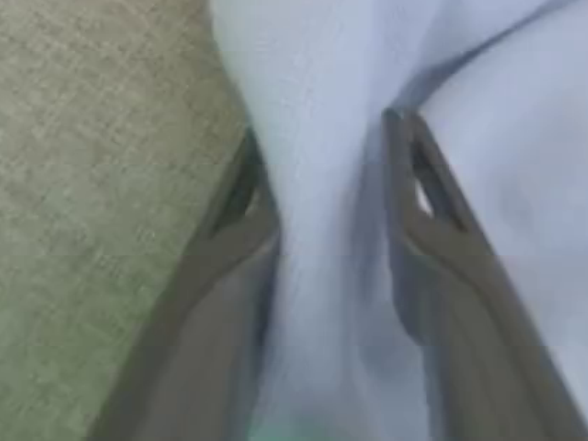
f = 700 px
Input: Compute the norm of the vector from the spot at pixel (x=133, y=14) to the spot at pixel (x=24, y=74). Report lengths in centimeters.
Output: I'd say 2.2 centimeters.
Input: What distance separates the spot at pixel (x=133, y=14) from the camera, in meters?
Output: Depth: 0.127 meters.
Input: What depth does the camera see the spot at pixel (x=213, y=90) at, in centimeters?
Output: It's about 12.9 centimeters away.
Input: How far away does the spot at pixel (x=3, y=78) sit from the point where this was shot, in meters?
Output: That's 0.119 meters.
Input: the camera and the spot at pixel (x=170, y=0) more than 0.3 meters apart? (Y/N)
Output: N
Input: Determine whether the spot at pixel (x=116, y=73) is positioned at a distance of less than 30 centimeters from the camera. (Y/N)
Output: Y
